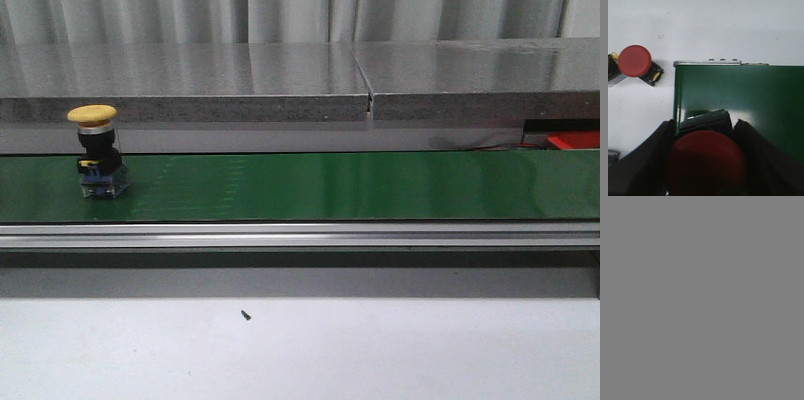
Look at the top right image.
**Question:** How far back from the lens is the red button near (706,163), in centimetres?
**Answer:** 9.4

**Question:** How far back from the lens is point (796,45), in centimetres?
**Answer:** 31.1

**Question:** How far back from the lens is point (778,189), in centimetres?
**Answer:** 7.0

